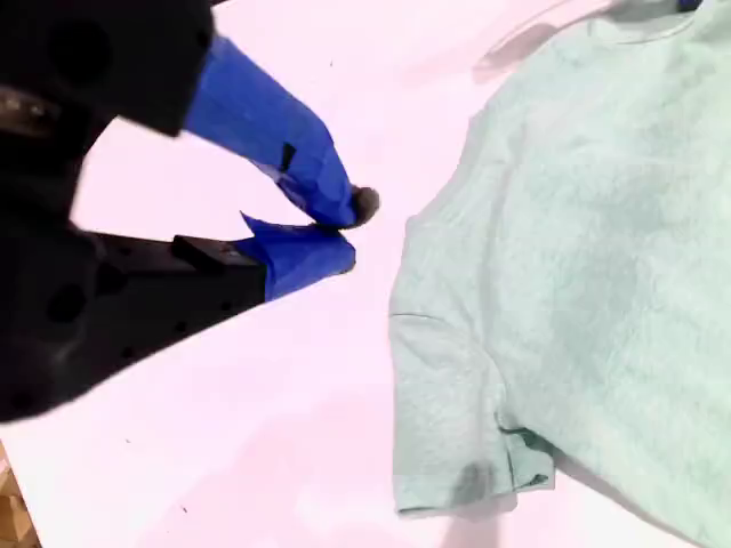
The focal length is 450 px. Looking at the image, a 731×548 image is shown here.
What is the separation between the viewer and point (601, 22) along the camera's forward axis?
18.4cm

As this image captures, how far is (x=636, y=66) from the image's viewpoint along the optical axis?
17.1 centimetres

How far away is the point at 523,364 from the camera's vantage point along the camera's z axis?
165mm

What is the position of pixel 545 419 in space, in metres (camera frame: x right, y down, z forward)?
(0.061, 0.048, 0.155)

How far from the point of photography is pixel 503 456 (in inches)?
6.30

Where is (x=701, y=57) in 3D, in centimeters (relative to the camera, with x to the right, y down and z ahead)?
(11.8, -7.9, 15.9)

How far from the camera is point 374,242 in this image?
0.743ft

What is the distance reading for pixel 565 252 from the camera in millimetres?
168

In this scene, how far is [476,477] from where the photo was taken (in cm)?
16.2

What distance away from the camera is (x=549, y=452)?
154 millimetres

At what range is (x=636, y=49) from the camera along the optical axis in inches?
6.78

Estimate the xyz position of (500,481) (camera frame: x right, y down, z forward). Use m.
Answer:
(0.046, 0.071, 0.158)
